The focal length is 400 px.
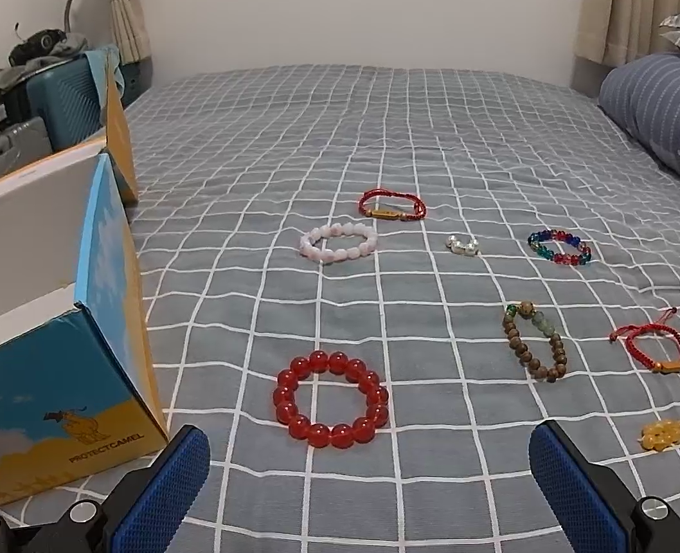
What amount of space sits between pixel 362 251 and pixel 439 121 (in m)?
0.588

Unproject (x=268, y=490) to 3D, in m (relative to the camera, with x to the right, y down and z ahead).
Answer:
(-0.040, 0.114, 0.189)

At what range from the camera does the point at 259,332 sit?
287 millimetres

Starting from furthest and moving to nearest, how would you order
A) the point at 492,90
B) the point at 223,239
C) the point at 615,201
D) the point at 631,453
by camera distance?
the point at 492,90
the point at 615,201
the point at 223,239
the point at 631,453

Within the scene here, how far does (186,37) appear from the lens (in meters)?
1.119

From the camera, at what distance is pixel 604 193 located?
0.536 m

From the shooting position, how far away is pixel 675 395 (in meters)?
0.214

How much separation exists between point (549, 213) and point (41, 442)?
550 mm

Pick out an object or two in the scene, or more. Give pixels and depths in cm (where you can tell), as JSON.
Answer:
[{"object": "red beads", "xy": [331, 398], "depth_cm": 24.4}, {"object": "bed", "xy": [372, 543], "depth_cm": 16.3}, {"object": "box", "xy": [12, 407]}]

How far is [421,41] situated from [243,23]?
1.897ft

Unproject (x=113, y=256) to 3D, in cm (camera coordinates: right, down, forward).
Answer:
(-15.6, -1.7, 24.1)

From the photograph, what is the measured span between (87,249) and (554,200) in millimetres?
539

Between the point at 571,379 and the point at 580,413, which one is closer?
the point at 580,413

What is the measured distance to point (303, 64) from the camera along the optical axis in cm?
116.1

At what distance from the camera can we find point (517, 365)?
0.253 metres

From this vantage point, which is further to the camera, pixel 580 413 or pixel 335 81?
pixel 335 81

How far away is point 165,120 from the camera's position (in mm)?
942

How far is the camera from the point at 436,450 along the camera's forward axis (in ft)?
0.675
